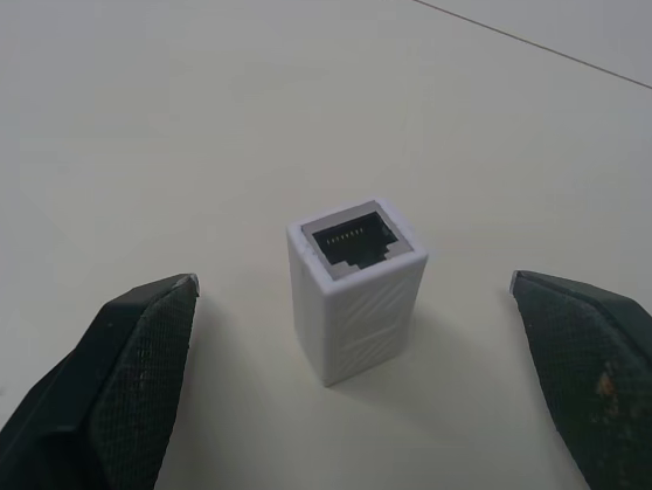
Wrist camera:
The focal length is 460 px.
Seen from the camera, the tiny white boxy plastic coupler at column 356, row 285 lies at a depth of 3.1 in.
As the crow flies, the tiny white boxy plastic coupler at column 356, row 285 to the spot at pixel column 437, row 435 is 1.5 in.
From where the picture was taken, the spot at pixel column 172, row 290 is about 3.4 in away.
In this image, the depth of the spot at pixel column 321, row 405 is roughly 3.8 in.
Going straight from the spot at pixel column 208, row 322 to the spot at pixel column 520, row 296 covers 2.7 in.
